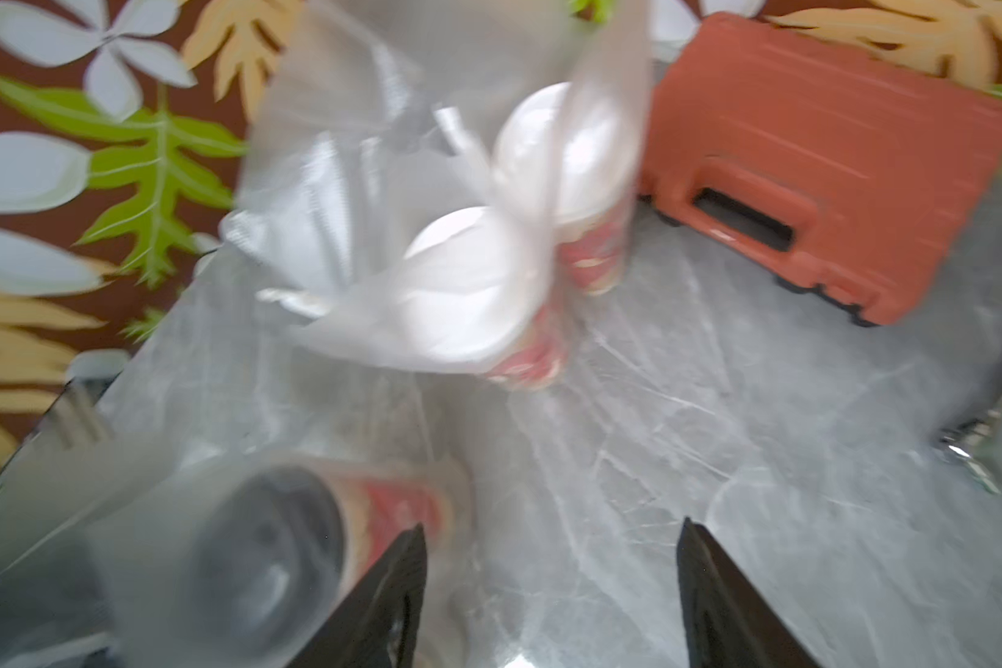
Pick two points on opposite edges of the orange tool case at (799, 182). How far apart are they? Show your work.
Real size ≈ 19.2 cm
Edge pixels: (759, 262), (867, 53)
Size in the image = √((867 − 759)² + (262 − 53)²) = 235 px
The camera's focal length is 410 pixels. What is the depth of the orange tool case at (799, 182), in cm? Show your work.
Distance = focal length × real size ÷ size in the image = 410 × 19.2 ÷ 235 = 33.5 cm
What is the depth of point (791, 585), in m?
0.302
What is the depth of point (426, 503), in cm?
33.8
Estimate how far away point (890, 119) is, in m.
0.329
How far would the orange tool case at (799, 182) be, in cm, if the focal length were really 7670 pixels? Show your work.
Distance = focal length × real size ÷ size in the image = 7670 × 19.2 ÷ 235 = 626.7 cm
